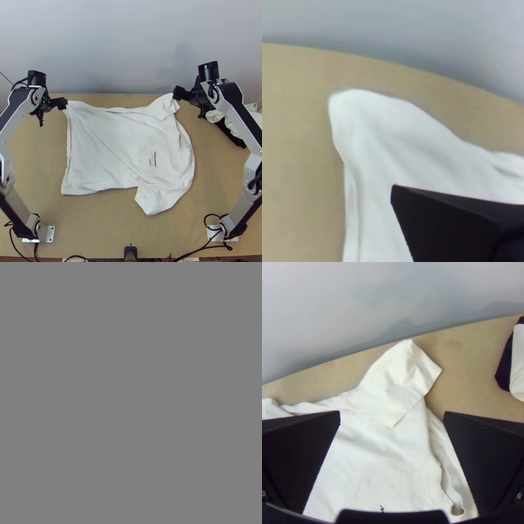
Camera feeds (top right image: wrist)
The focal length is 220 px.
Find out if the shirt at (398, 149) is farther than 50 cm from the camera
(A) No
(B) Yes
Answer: (A) No
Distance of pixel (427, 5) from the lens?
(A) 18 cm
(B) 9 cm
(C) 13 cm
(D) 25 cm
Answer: (D) 25 cm
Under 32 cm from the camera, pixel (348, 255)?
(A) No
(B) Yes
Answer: (B) Yes
